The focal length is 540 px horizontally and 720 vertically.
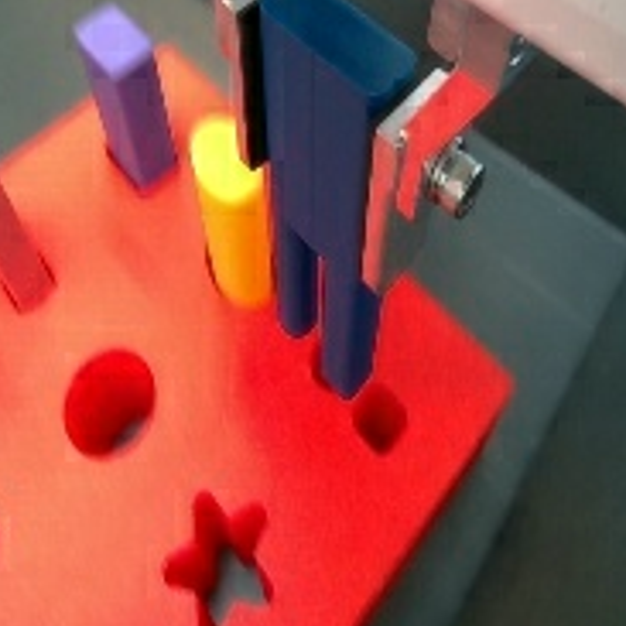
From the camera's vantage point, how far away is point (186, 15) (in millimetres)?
391

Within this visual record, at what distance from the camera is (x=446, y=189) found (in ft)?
0.365

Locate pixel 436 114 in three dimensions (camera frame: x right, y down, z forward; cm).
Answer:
(2.4, -3.0, 10.6)

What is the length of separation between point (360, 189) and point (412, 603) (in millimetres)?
151

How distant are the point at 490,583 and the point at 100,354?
17.3 cm

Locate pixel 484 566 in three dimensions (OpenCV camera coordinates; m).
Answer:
(0.072, 0.080, 0.226)

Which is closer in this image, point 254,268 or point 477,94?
point 477,94

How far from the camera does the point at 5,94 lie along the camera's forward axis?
356 millimetres

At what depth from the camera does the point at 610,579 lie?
0.185 meters

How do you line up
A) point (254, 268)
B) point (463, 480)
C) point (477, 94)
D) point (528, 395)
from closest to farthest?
point (477, 94)
point (254, 268)
point (463, 480)
point (528, 395)

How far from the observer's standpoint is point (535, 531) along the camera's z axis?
21.9 centimetres

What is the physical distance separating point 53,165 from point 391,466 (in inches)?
7.71

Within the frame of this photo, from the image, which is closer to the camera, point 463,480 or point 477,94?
point 477,94

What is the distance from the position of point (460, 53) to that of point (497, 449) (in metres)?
0.183

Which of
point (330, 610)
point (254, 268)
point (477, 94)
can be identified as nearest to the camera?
point (477, 94)

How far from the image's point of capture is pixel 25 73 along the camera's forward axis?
36.5 centimetres

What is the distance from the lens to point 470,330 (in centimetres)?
27.8

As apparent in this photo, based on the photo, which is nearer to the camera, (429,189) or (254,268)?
(429,189)

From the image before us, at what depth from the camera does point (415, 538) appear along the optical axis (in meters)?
0.190

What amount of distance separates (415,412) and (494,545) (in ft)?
0.212

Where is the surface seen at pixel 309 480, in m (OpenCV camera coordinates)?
(-0.001, 0.045, 0.194)

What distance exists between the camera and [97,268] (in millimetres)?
233

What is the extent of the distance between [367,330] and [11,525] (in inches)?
5.33
